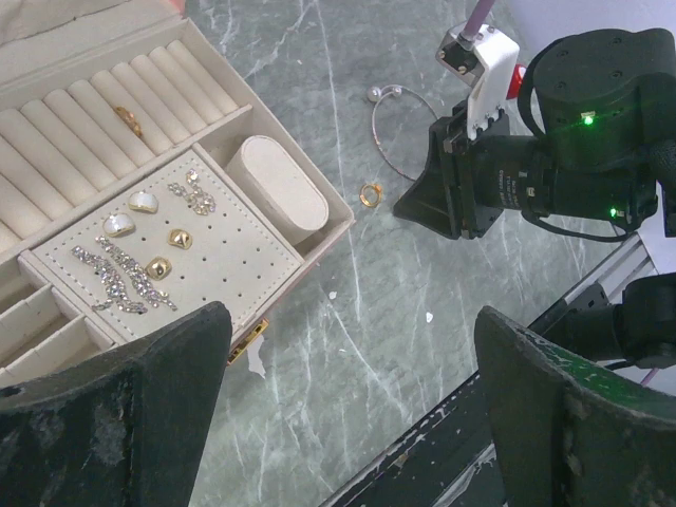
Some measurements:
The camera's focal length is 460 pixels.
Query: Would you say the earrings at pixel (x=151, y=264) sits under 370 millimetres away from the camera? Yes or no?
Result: Yes.
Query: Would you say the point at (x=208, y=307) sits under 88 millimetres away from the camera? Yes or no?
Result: No.
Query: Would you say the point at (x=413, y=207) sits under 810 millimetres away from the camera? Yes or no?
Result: Yes.
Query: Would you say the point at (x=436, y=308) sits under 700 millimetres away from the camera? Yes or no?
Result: Yes.
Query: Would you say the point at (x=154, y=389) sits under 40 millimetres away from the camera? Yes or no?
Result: No.
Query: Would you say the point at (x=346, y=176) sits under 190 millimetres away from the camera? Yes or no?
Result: No.
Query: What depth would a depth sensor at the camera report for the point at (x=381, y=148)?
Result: 463 millimetres.
